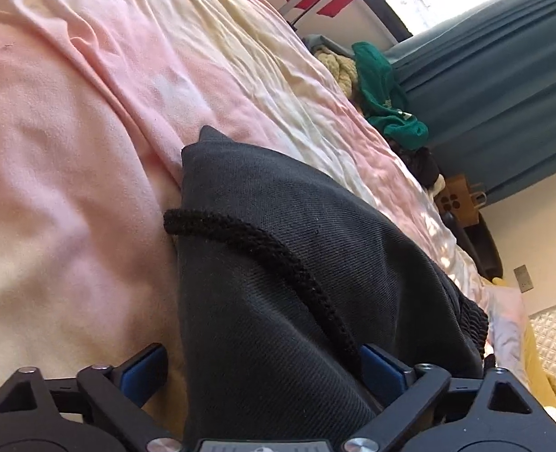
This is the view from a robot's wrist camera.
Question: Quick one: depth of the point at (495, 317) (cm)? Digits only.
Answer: 108.1

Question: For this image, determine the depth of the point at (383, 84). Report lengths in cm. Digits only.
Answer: 145.3

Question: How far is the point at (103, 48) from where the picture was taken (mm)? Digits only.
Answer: 209

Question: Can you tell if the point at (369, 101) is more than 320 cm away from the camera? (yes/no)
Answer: No

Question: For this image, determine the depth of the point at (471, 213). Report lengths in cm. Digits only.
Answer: 172.9

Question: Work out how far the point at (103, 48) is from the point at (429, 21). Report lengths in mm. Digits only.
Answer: 1894

